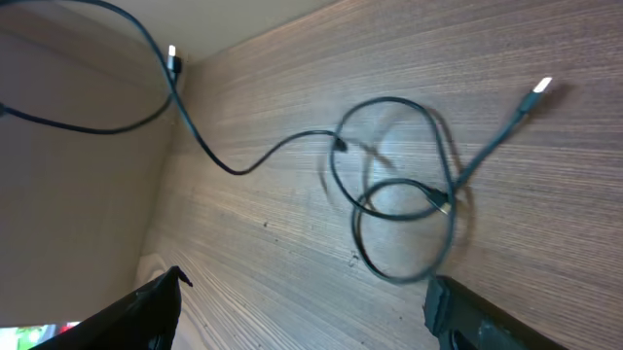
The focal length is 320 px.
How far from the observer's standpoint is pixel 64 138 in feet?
2.600

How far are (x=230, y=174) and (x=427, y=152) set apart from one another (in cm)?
42.0

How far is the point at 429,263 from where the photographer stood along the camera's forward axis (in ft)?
1.024

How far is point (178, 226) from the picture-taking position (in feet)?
2.547

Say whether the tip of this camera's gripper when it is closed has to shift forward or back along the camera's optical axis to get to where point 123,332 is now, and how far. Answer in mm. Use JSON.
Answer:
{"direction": "back", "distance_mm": 30}

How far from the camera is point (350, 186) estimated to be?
40.7cm

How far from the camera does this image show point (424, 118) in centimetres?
35.1

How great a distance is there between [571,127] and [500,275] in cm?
13.4

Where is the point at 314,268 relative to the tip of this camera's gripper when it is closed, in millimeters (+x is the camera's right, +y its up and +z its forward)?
(9, -91, 326)

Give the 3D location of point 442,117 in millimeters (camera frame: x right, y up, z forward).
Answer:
(143, 61, 335)

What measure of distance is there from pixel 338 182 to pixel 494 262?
205mm

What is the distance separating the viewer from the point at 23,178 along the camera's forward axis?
0.747 meters

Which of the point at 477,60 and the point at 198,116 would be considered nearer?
the point at 477,60

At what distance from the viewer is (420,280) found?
0.315m

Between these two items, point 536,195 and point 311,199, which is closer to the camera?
point 536,195

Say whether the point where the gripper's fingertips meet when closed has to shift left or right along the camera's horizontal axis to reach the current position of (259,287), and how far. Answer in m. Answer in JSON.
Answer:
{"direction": "left", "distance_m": 0.077}

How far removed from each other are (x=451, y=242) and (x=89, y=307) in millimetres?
974

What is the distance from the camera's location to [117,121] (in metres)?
0.866

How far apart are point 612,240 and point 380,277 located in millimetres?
198

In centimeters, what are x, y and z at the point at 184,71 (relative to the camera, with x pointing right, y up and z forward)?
(-38.8, 32.3, 98.5)

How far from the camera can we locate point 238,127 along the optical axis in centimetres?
66.2

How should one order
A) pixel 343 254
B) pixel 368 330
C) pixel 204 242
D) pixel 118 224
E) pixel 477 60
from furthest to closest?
pixel 118 224 → pixel 204 242 → pixel 343 254 → pixel 368 330 → pixel 477 60

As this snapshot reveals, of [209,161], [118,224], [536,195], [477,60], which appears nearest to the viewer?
[536,195]

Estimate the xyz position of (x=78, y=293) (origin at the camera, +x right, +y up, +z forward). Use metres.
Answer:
(-0.618, -0.320, 0.840)

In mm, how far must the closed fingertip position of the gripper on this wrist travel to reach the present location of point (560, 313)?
244

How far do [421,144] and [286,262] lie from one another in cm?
25.4

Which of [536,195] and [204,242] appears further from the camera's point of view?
[204,242]
